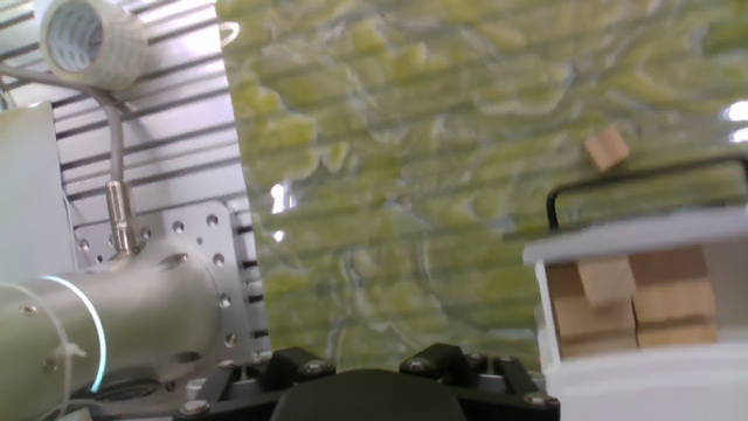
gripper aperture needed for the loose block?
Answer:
32 millimetres
